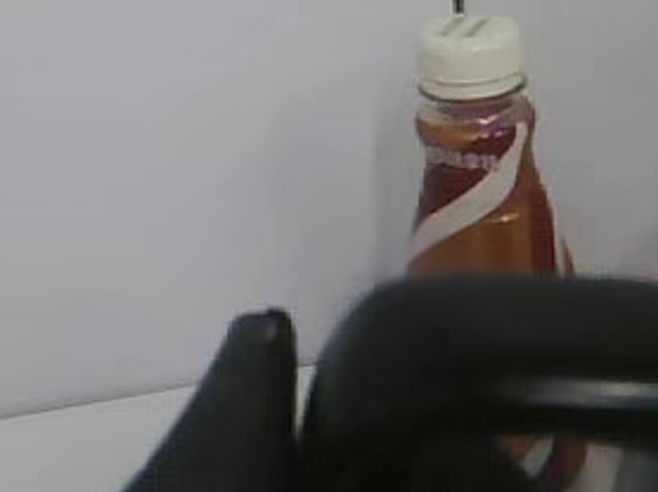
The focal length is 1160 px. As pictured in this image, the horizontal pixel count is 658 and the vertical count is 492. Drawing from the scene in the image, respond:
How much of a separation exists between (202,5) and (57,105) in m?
0.066

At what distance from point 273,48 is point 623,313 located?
0.349 m

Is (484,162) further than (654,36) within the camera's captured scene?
No

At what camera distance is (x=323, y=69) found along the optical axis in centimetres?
43.5

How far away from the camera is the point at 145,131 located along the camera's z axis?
43.6 cm

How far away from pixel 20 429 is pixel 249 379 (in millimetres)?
388

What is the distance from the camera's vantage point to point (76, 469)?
0.443 m

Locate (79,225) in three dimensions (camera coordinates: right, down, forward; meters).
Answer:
(-0.096, -0.008, 0.449)

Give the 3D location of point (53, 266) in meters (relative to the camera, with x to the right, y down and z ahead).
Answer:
(-0.107, 0.008, 0.455)

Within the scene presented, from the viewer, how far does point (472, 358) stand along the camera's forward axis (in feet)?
0.298

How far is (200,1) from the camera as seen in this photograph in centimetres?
41.7

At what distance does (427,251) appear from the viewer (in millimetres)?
373

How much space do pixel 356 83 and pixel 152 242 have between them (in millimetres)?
101

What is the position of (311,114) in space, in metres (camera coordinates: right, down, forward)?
(-0.007, -0.050, 0.442)

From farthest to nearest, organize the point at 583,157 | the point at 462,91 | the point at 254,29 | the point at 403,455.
the point at 583,157, the point at 254,29, the point at 462,91, the point at 403,455

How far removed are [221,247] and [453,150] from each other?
0.136 metres

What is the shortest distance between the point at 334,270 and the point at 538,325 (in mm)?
380

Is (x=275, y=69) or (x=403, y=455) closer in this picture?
(x=403, y=455)

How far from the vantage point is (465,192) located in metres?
0.359

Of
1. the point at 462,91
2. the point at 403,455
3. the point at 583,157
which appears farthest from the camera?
the point at 583,157

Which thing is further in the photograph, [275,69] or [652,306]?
[275,69]

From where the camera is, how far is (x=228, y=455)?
0.298 feet

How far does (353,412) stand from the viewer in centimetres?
9.3
